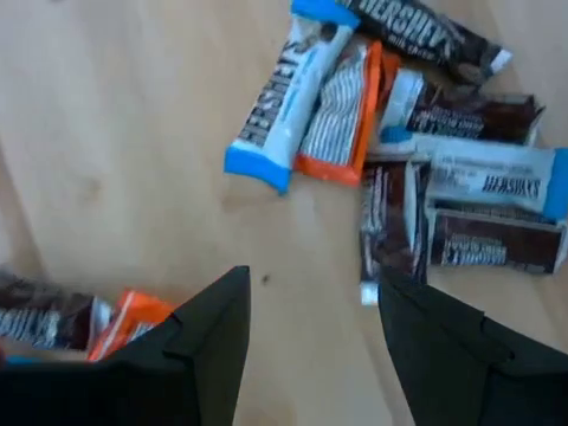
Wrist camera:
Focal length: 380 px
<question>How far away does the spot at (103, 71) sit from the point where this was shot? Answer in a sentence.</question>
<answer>The depth is 0.182 m.</answer>
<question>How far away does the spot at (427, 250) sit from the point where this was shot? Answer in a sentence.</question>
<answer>The depth is 0.176 m.</answer>
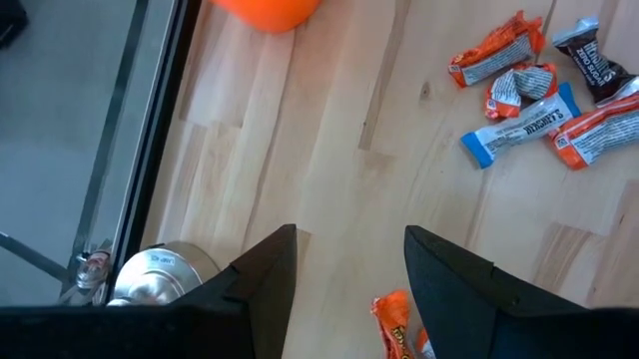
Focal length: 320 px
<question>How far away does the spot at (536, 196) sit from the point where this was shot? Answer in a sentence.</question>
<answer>The depth is 0.273 m.</answer>
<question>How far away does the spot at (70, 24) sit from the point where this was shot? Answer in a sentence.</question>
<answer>The depth is 1.632 m.</answer>
